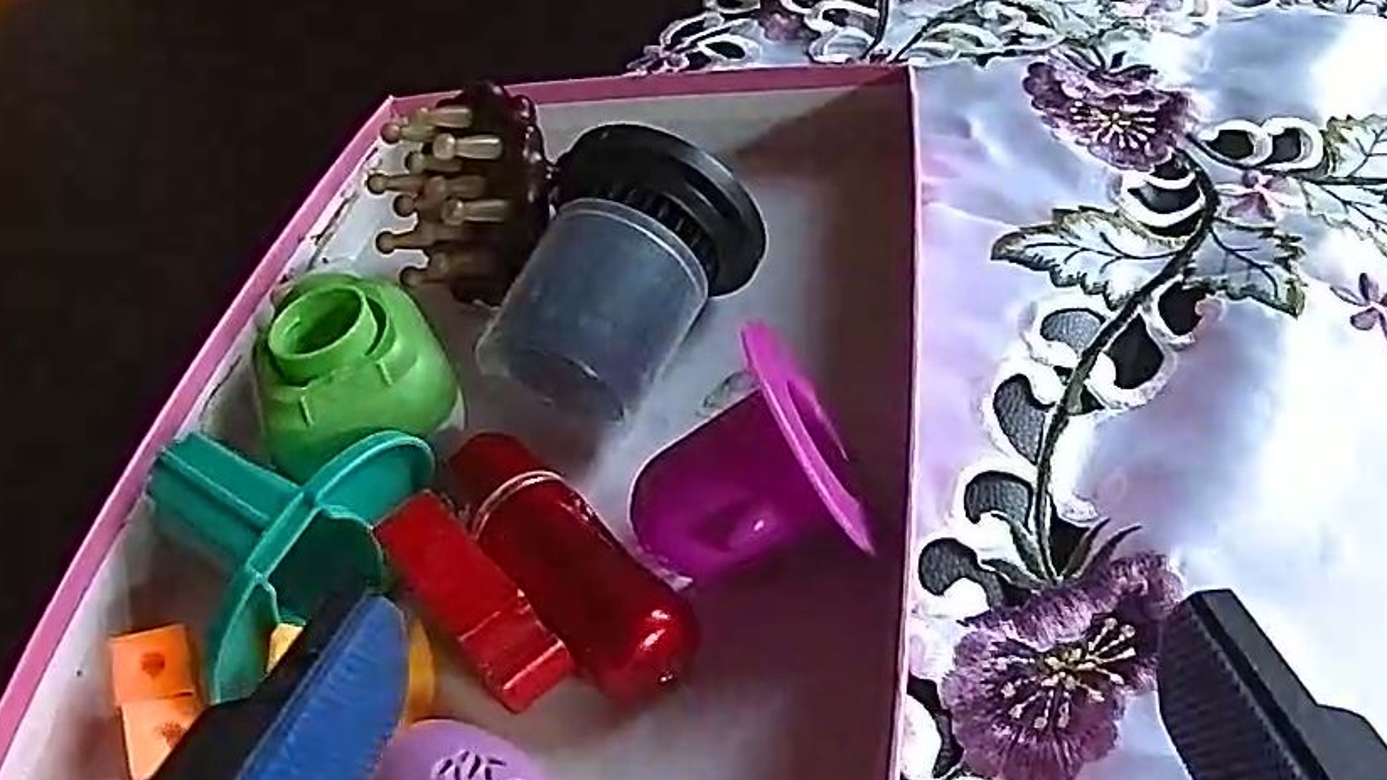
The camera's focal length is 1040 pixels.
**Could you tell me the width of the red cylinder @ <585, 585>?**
22 millimetres

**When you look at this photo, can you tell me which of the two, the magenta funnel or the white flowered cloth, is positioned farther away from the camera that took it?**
the white flowered cloth

